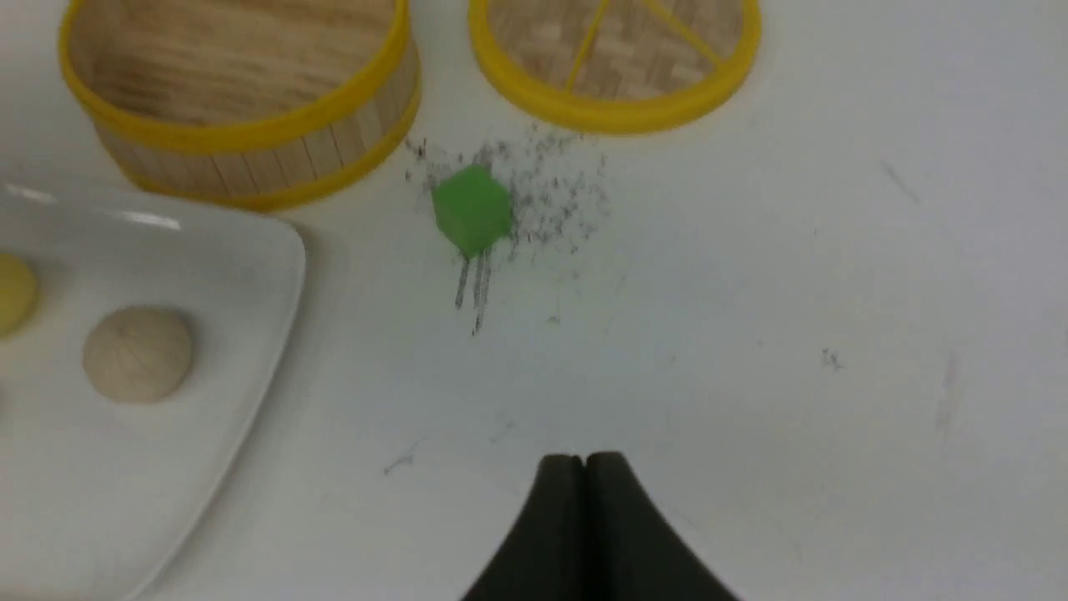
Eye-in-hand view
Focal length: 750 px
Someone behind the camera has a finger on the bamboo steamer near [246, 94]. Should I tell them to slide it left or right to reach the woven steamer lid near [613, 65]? Right.
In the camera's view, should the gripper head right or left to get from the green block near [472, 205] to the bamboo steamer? Left.
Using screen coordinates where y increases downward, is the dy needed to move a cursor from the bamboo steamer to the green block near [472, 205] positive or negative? Positive.
